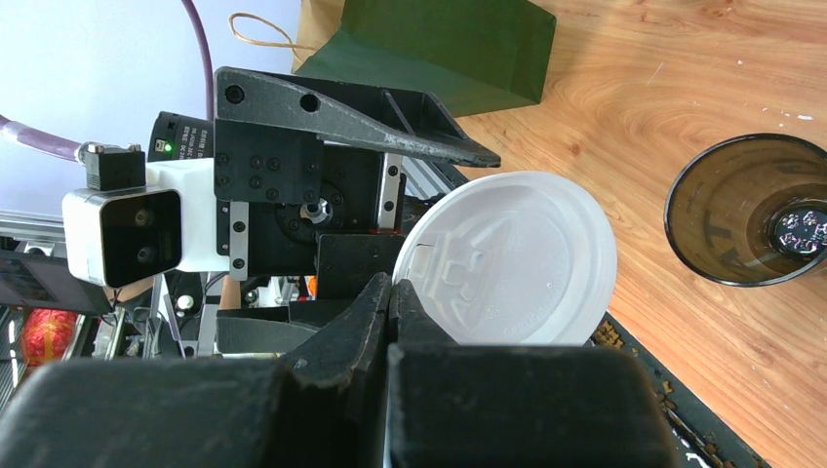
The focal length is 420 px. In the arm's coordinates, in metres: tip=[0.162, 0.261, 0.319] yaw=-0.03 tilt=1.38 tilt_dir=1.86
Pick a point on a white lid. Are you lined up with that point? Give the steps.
White lid: at (506, 262)
Spot straight below the gripper: (467, 291)
Gap right in the picture ~ 0.009 m
Gap up in the picture ~ 0.011 m
Picture right, in the arm's axes = (cos(yaw), sin(yaw)) = (cos(-0.03), sin(-0.03)) = (1.000, -0.030)
Picture up, in the arm's axes = (-sin(yaw), cos(yaw)) = (0.030, 1.000)
Move = gap right * picture right + gap up * picture up = 0.009 * (1.000, -0.030) + 0.011 * (0.030, 1.000) = (0.009, 0.011) m
Target = tip + move = (0.162, 0.261) + (0.009, 0.011) = (0.171, 0.272) m
Length of the move = sqrt(0.009**2 + 0.011**2) = 0.014 m
Lined up (within 0.02 m)? 0.014 < 0.02, so yes
